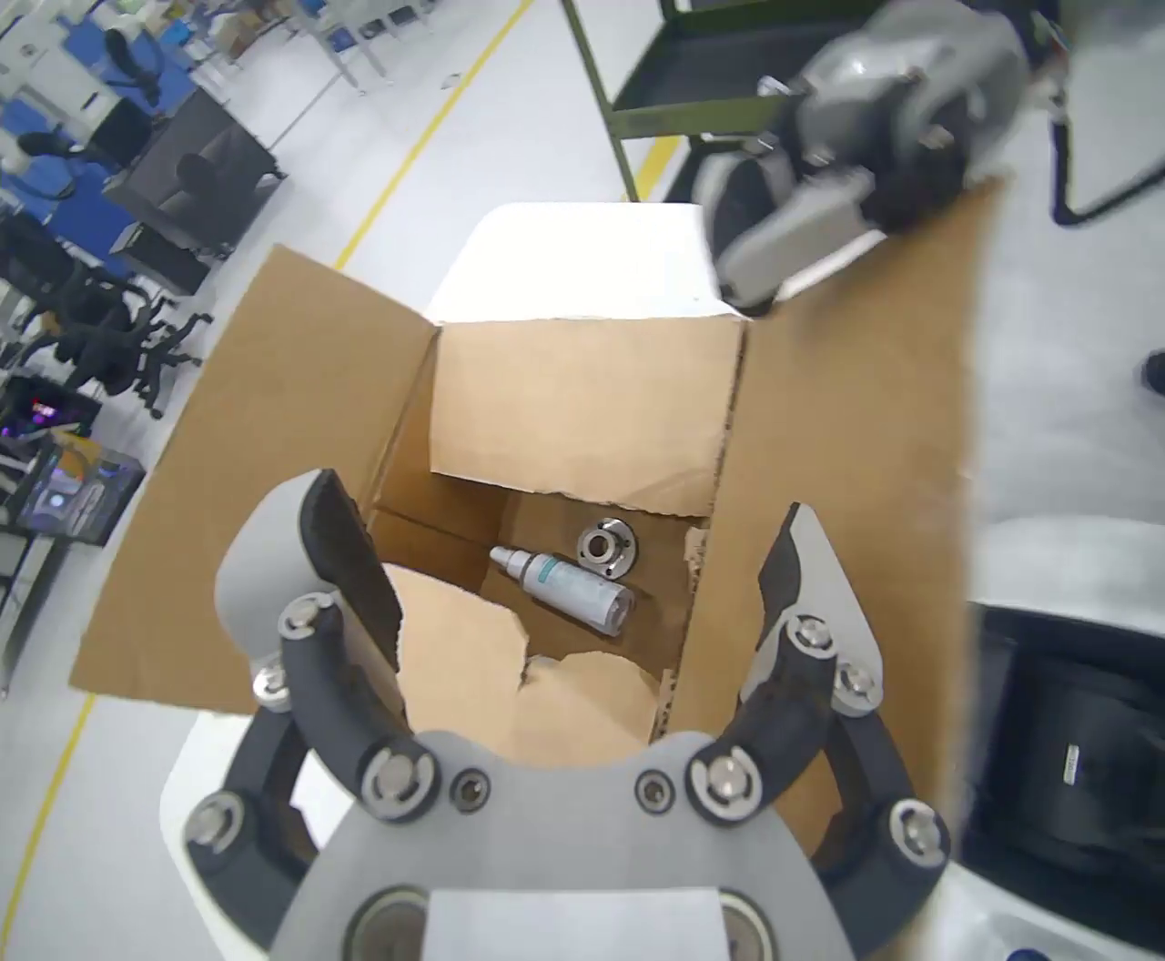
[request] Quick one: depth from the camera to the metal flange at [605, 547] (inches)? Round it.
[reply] 15 in
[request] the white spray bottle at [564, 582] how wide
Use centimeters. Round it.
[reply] 4 cm
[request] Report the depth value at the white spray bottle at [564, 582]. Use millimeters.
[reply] 363 mm
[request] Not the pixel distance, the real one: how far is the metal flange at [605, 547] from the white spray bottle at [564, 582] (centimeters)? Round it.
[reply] 5 cm
